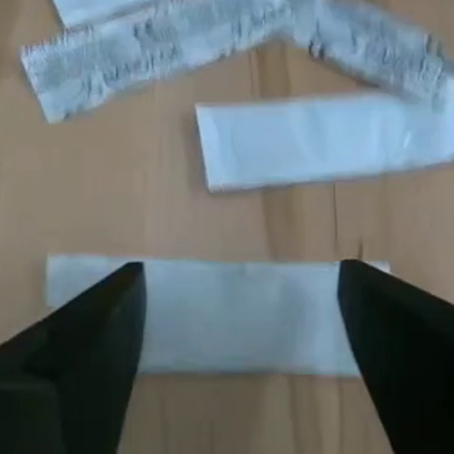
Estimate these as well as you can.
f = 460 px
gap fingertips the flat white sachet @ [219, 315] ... 1.5cm
